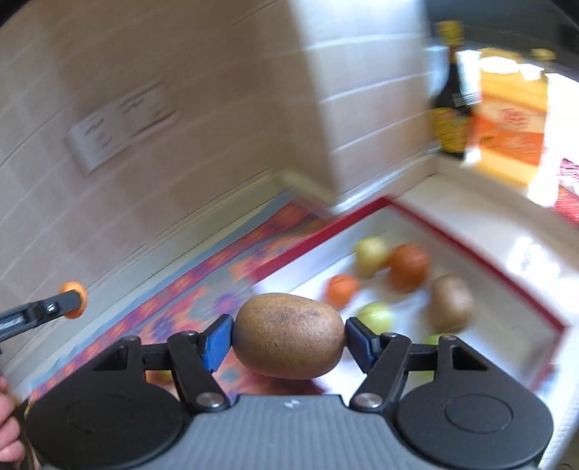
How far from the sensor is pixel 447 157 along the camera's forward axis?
0.438 meters

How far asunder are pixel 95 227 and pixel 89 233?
0.64 inches

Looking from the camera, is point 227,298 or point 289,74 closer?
point 289,74

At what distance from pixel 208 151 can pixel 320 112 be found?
0.225 metres

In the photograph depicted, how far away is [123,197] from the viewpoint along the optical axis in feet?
1.301

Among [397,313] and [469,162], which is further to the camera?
[469,162]

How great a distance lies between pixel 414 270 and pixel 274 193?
13.75 inches

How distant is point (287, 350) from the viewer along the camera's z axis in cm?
11.6

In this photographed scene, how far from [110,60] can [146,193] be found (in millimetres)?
248

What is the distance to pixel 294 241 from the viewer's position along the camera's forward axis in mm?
440

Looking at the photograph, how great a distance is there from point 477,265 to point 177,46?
20.86 inches

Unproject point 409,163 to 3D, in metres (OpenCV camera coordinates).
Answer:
(0.220, -0.172, 0.444)

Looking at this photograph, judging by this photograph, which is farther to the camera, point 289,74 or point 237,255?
point 237,255

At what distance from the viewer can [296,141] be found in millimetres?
421

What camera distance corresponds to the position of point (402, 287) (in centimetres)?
30.2

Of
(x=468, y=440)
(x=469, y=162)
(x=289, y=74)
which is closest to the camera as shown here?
(x=468, y=440)

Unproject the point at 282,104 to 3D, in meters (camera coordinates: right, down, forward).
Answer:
(-0.012, -0.240, 0.379)

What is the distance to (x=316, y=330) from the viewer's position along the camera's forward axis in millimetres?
119

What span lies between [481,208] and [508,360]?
281mm

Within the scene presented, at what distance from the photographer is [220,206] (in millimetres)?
505

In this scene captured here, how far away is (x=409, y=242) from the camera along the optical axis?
1.179 feet

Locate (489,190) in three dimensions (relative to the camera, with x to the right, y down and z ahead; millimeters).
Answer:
(363, -119, 384)

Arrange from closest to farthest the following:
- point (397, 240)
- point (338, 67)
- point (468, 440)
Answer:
point (468, 440), point (338, 67), point (397, 240)
